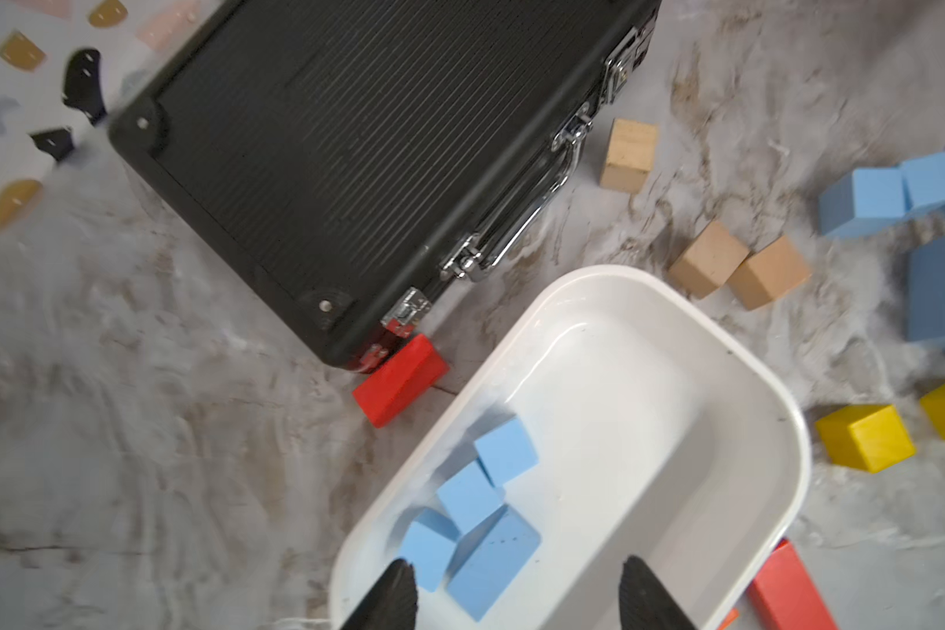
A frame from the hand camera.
Which side of the frame must the red block located at column 415, row 367 be shifted toward so it is in line with the gripper?
a) right
b) left
a
The location of the yellow cube located at column 867, row 439: how do I move the blue block located at column 508, row 546 there, using the camera's left/right, up/down and forward/back?
a) 20.9 cm right, 6.4 cm up, 1.3 cm back
b) 20.9 cm left, 6.4 cm up, 1.3 cm back
c) 20.9 cm left, 6.4 cm down, 1.3 cm back
d) 20.9 cm right, 6.4 cm down, 1.3 cm back
a
Compared with the red block located at column 415, row 367, is the blue block located at column 508, row 546 down or up in the picture?
a) up
b) down
b
